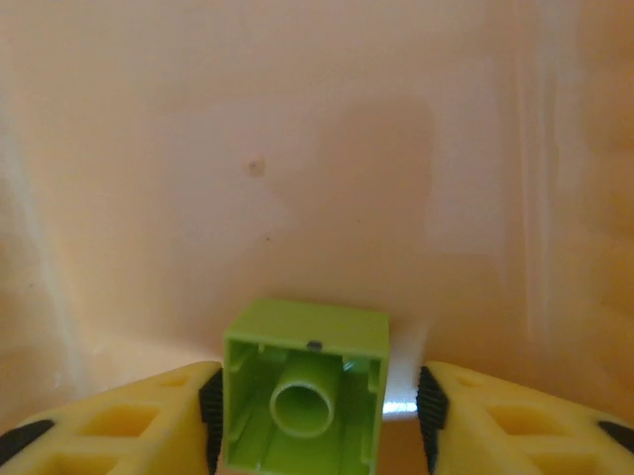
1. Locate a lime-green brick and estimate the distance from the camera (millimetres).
(305, 341), 78 mm
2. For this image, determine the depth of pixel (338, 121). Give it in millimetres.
approx. 85 mm
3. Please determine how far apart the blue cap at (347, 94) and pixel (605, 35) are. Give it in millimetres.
not visible
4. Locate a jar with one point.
not found
